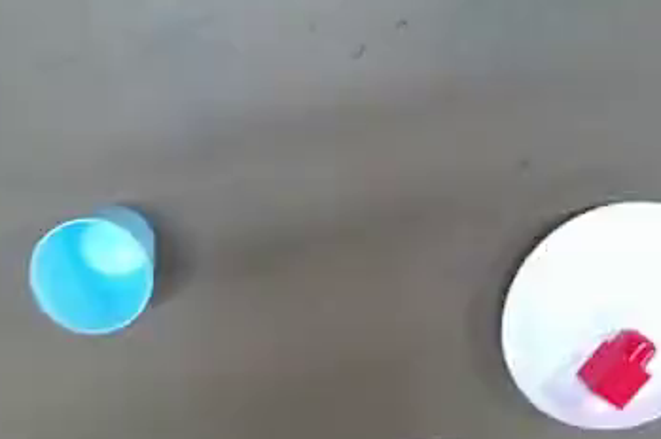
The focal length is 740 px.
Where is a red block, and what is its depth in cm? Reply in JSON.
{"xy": [618, 366], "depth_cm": 55.7}
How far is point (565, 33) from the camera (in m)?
0.51
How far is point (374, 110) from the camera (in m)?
0.52
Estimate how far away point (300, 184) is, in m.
0.53
